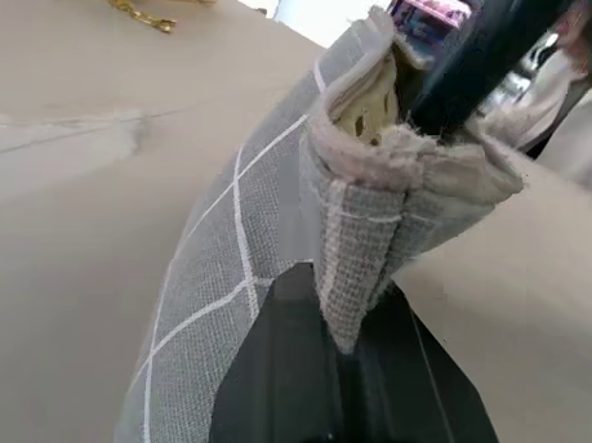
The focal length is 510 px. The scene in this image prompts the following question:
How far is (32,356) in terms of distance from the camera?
14.4cm

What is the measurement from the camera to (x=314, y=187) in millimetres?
65

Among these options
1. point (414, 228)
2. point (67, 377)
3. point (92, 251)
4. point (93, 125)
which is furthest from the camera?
point (93, 125)

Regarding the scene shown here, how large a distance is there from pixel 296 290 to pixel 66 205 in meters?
0.167

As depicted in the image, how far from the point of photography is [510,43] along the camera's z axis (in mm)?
72

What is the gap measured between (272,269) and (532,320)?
234mm

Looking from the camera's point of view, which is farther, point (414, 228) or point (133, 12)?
point (133, 12)

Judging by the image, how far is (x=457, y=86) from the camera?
0.253 feet

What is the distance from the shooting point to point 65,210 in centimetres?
20.6

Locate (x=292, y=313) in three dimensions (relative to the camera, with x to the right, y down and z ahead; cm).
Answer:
(0.0, 1.2, 6.6)

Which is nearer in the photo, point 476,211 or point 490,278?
point 476,211

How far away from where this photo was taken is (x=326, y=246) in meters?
0.065

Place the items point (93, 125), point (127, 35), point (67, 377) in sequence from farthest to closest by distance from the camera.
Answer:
point (127, 35) → point (93, 125) → point (67, 377)

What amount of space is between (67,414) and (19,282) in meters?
0.053

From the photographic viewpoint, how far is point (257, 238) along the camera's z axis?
0.380 feet

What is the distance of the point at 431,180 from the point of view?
0.202 ft

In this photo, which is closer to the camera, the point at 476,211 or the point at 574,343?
the point at 476,211

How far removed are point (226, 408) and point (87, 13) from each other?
44.2 cm

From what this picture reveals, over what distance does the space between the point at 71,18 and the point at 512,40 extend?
1.340 feet

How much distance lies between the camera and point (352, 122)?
0.075m

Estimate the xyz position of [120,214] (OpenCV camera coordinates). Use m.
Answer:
(-0.076, -0.003, 0.219)

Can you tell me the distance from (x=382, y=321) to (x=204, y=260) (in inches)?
2.49

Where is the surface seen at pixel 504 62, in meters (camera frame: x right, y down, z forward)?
(0.029, -0.022, 0.073)
